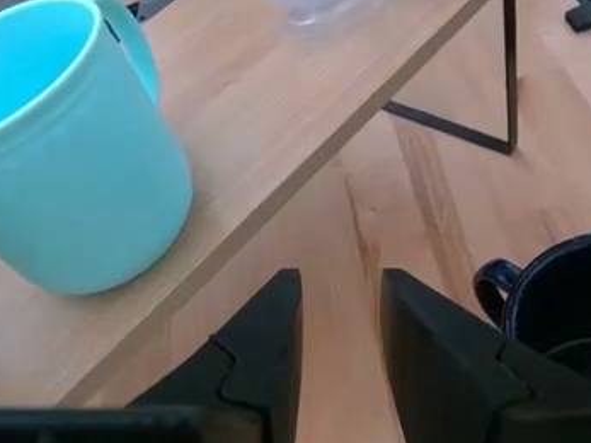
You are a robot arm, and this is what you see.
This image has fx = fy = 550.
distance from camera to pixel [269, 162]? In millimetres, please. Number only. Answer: 248
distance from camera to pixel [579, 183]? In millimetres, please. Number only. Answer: 367
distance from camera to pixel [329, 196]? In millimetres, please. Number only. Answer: 425
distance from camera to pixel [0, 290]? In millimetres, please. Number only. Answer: 246
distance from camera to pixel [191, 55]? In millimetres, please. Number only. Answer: 327
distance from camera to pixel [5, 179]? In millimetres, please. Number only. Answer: 164
